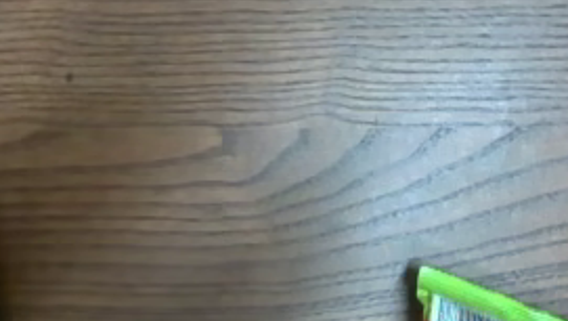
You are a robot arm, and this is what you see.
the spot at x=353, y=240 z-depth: 0.31 m
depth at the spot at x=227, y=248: 0.31 m
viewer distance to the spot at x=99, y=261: 0.31 m
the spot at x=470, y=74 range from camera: 0.32 m
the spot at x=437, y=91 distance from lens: 0.31 m
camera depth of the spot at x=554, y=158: 0.32 m
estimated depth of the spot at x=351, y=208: 0.31 m
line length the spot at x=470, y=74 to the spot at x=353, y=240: 0.09 m
